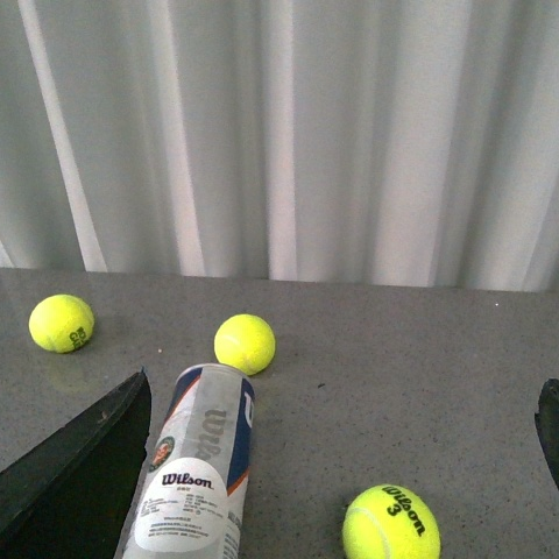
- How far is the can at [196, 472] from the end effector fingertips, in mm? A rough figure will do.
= 257
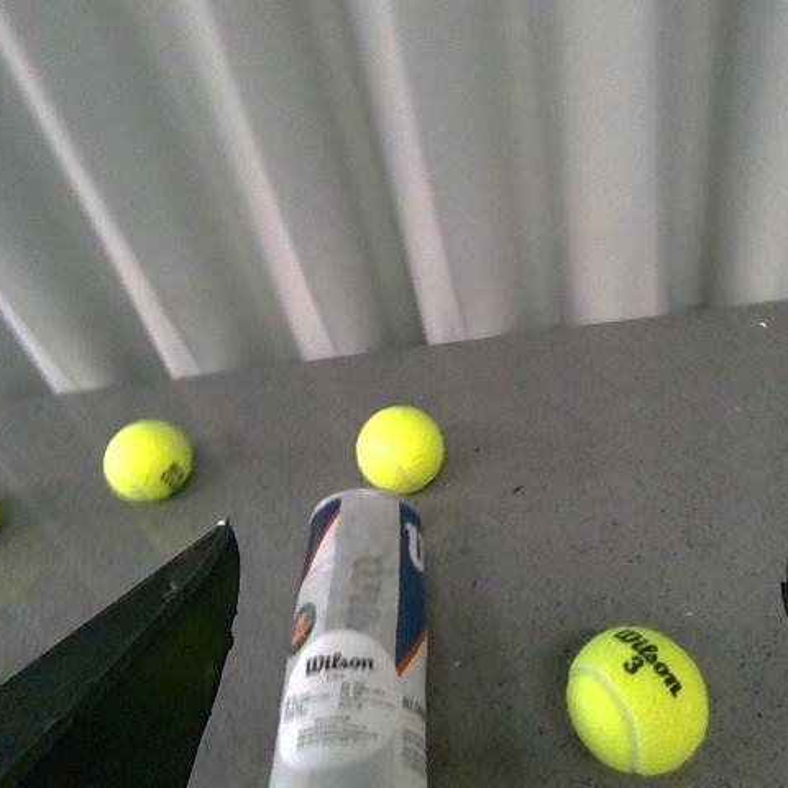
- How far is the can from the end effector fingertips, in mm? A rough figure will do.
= 256
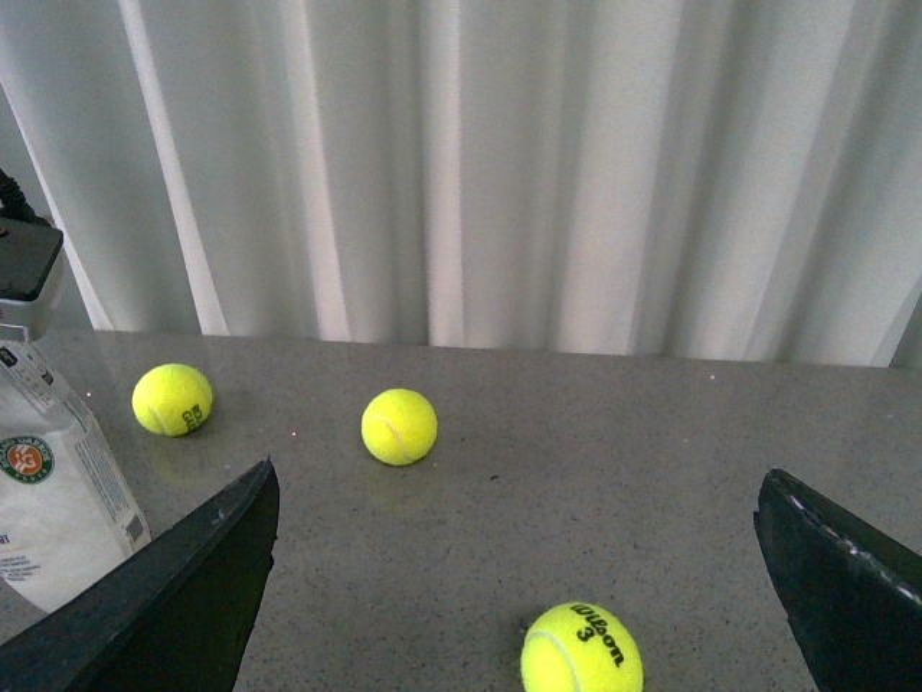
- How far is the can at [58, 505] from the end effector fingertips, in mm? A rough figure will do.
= 294
